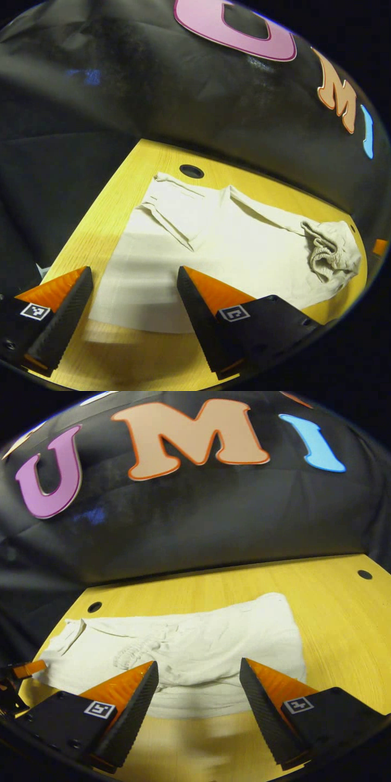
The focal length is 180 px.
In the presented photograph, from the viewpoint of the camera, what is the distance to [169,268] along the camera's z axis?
0.16 metres

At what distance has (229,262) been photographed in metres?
0.19

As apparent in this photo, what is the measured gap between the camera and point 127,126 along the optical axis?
1.180ft

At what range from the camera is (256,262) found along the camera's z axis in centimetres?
20.2

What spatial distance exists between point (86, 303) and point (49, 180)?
1.138 ft

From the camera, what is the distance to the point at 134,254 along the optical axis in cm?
15.2

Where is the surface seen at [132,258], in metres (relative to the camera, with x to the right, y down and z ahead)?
(-0.057, 0.069, 0.149)

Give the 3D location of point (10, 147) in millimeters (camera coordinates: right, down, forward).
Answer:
(-319, -109, 164)

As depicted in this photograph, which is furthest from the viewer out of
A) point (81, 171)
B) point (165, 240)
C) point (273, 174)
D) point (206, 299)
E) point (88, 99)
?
point (273, 174)

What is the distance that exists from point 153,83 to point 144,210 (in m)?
0.30

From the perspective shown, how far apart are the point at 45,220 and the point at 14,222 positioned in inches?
3.58

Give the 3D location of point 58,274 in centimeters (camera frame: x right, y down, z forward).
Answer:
(-11.2, 8.2, 10.2)

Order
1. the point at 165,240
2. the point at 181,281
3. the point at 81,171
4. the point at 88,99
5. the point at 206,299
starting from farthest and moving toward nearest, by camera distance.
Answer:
the point at 81,171 > the point at 88,99 > the point at 165,240 > the point at 181,281 > the point at 206,299

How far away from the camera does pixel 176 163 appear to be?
0.36m

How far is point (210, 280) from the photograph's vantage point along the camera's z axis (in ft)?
0.41

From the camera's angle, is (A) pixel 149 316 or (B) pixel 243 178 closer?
(A) pixel 149 316

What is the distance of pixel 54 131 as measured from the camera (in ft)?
0.83

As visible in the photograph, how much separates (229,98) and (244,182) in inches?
8.69

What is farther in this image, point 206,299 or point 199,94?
point 199,94

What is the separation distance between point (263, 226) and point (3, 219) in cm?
52.7

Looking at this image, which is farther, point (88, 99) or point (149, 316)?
point (88, 99)

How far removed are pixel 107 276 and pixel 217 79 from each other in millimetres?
420

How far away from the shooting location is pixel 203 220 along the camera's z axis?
9.23 inches
